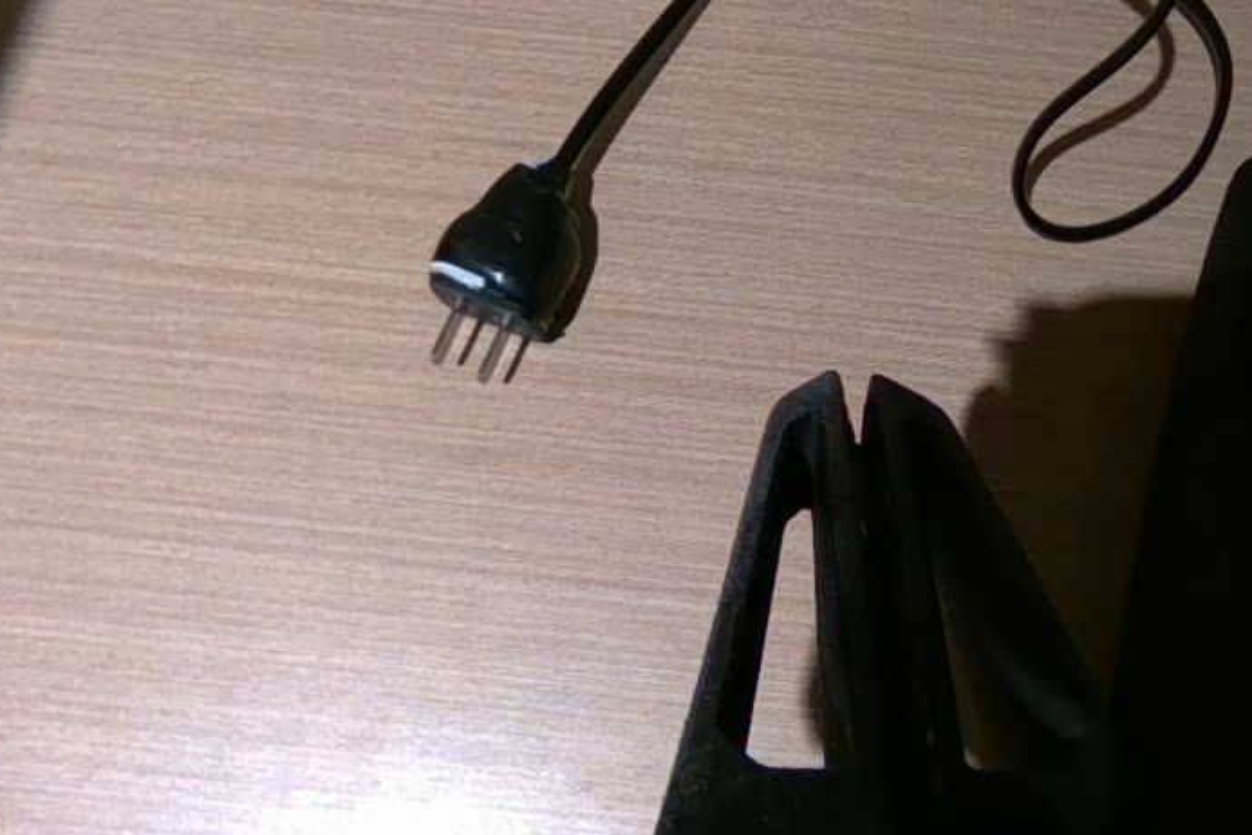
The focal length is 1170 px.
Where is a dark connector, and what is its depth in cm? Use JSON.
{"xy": [508, 255], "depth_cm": 26.6}
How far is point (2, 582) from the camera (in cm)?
27.1
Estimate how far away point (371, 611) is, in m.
0.271
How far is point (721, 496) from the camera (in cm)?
27.8
